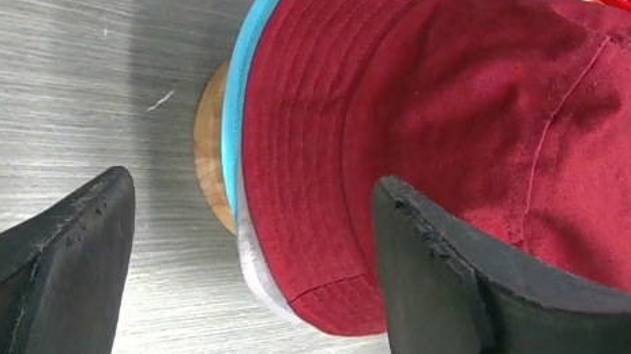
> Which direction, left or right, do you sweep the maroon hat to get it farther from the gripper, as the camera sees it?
Right
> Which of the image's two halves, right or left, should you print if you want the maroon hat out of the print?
Left
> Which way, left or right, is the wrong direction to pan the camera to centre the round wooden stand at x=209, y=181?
Right
